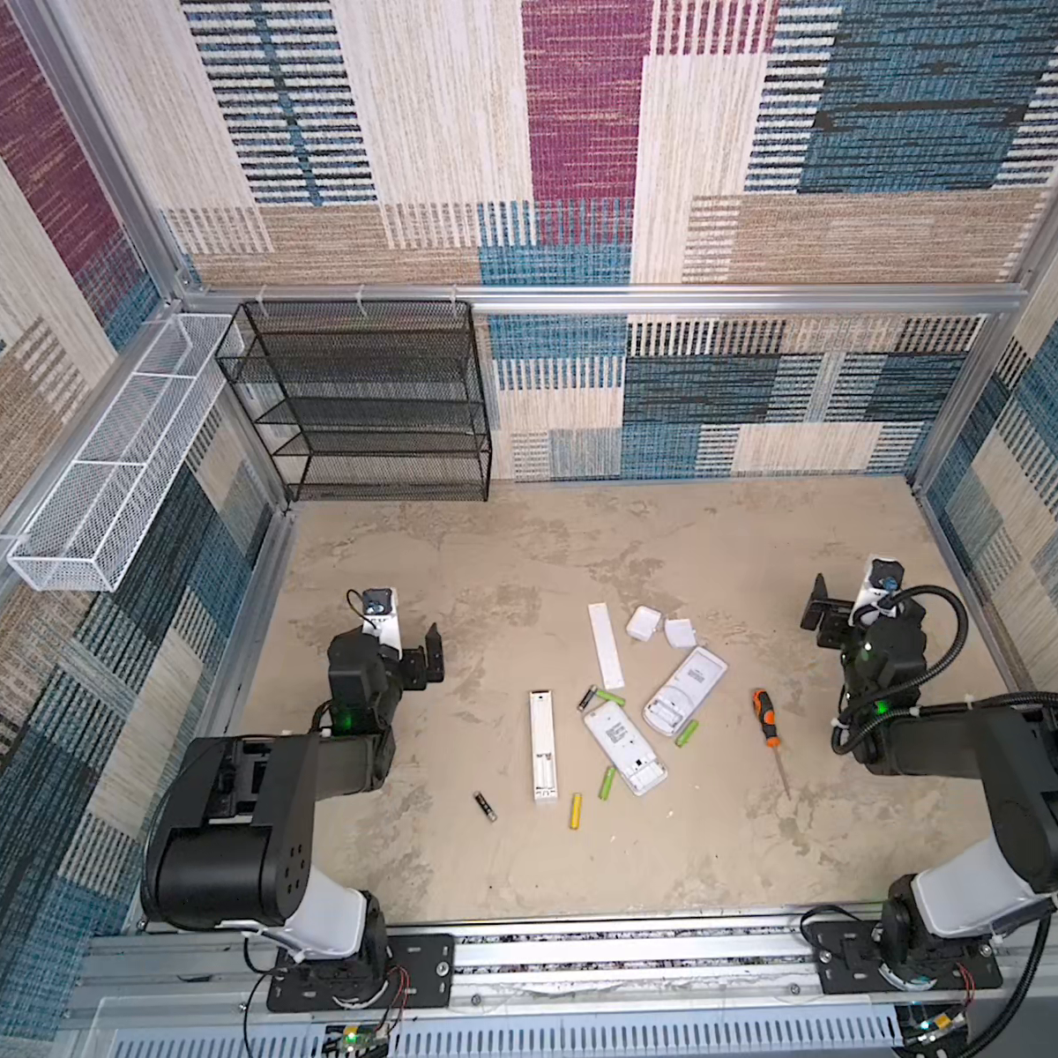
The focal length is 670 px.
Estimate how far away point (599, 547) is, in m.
1.15
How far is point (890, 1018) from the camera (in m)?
0.72
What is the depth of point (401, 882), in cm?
80.7
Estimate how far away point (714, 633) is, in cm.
103.6
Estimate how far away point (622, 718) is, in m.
0.93
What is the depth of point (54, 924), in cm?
71.5
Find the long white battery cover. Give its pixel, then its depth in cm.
(601, 620), 105.2 cm
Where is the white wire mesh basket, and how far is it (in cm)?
(106, 492), 75.0 cm
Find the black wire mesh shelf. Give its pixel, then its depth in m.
(343, 398), 1.122 m
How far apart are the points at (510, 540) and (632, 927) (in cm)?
61.8
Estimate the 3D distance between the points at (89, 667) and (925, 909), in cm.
93.4
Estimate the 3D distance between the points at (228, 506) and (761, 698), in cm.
89.2
